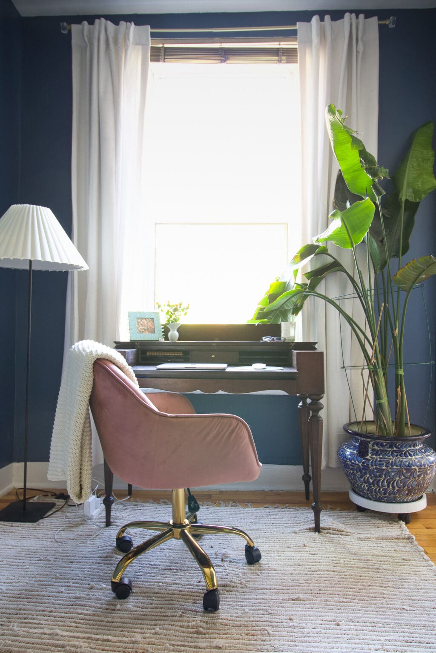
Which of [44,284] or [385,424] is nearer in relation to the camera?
[385,424]

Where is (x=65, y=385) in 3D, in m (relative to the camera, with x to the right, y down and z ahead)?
(-0.53, 0.20, 1.55)

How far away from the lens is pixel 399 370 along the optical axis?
7.42 ft

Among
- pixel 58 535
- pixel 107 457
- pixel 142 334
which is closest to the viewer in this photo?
pixel 107 457

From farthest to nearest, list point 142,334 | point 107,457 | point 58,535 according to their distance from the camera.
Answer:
1. point 142,334
2. point 58,535
3. point 107,457

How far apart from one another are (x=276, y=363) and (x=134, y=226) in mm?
1188

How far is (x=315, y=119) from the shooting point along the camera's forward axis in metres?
2.60

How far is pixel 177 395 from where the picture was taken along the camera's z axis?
204 cm

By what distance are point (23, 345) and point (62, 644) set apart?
1809 mm

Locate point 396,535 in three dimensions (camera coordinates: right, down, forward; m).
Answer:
(0.83, 0.97, 2.07)

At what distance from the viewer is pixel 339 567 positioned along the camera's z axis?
1779 millimetres

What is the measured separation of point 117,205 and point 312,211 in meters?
1.14

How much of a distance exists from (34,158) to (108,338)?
4.08 ft

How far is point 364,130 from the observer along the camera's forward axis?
2.59m

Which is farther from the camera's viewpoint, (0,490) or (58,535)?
(0,490)

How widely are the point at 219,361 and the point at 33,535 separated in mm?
1196

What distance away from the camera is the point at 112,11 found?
274 cm

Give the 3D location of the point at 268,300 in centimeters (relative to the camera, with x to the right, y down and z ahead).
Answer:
(28, -14, 245)

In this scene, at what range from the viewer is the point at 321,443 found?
6.88 feet

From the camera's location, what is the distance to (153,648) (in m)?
1.34

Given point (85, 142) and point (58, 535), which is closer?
point (58, 535)

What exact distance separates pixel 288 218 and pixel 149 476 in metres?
1.93

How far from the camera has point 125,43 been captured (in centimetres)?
263
